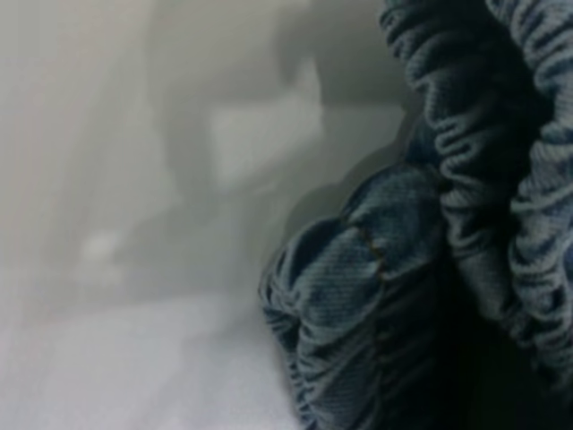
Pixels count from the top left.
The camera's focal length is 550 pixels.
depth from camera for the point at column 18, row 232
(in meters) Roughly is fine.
0.11 m
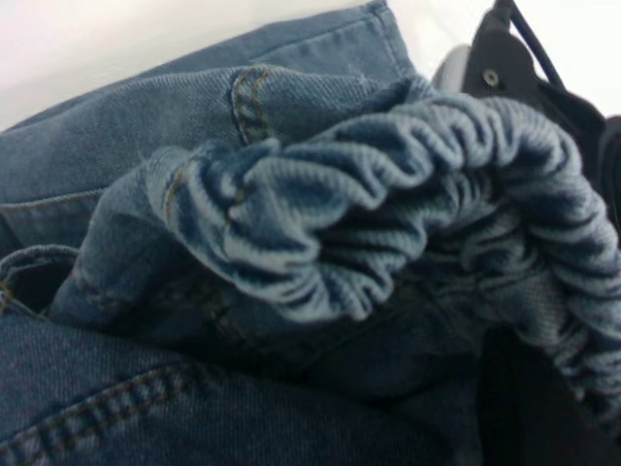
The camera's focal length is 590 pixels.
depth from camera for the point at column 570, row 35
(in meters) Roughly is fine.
0.46 m
